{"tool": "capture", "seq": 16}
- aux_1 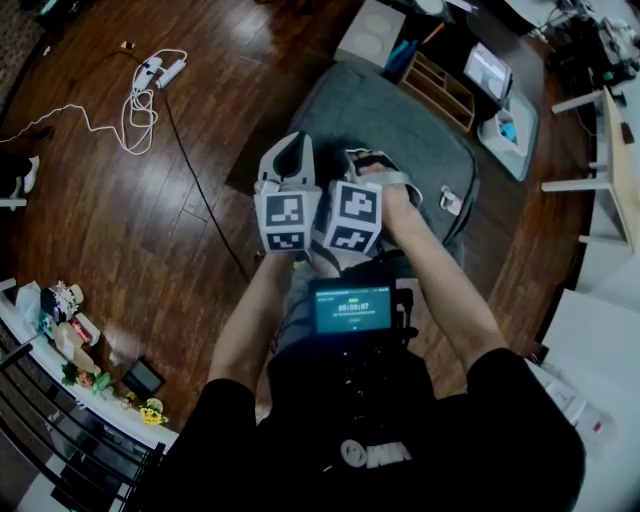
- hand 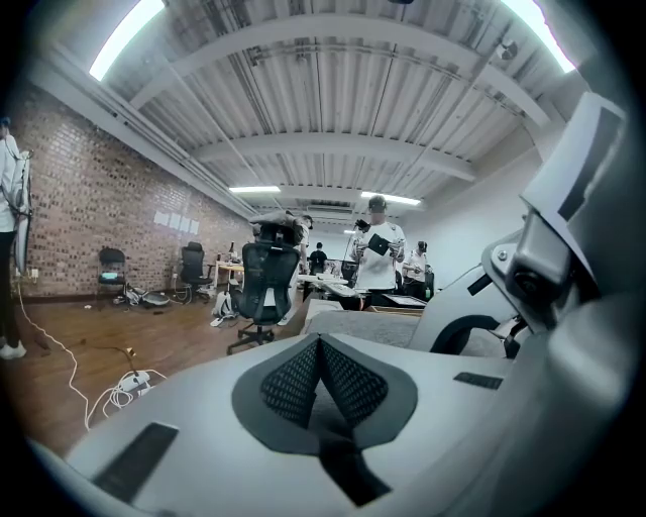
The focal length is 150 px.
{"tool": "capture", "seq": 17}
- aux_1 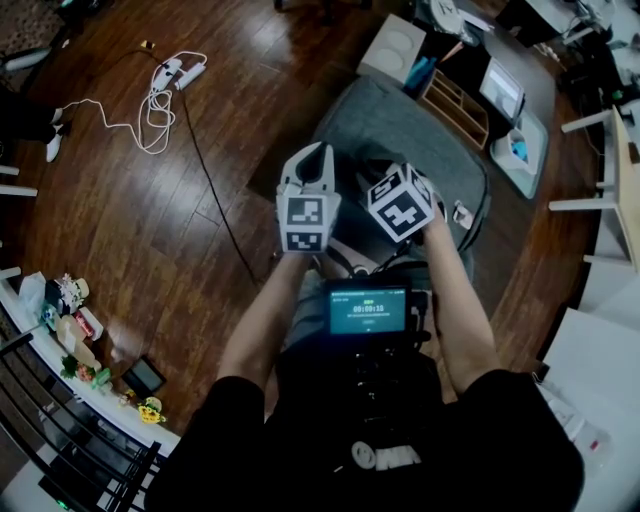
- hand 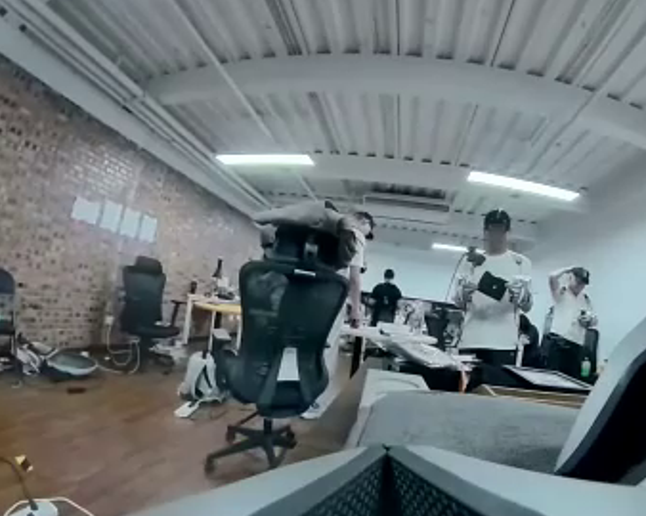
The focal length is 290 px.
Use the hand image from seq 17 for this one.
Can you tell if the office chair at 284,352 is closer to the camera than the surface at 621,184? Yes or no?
Yes
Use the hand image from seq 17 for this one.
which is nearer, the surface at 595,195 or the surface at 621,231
The surface at 621,231
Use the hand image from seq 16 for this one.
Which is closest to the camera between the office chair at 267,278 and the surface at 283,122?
The office chair at 267,278
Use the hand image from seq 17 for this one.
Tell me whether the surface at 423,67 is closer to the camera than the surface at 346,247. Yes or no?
No
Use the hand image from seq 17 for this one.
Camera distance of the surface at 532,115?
About 2.27 m
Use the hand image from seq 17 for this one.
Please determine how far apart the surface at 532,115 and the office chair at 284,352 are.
About 3.06 m
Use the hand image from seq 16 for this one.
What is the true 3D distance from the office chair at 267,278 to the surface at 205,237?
About 3.19 m
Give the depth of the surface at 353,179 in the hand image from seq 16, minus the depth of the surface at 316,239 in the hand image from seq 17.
2.12 m
